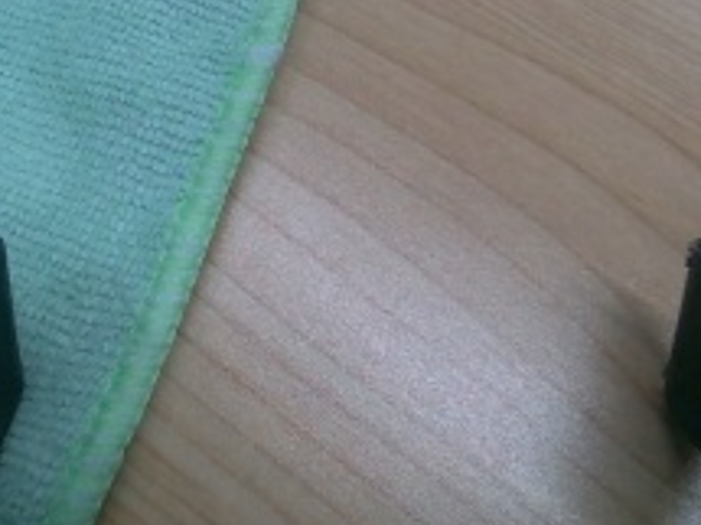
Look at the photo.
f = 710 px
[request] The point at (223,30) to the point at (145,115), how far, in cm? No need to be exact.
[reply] 2
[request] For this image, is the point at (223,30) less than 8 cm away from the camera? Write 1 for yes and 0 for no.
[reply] 0
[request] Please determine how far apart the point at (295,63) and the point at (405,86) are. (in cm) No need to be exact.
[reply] 2
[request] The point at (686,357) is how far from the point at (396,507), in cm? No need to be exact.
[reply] 4
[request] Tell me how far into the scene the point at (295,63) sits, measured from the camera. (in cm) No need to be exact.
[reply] 12
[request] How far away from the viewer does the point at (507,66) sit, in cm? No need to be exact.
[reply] 12
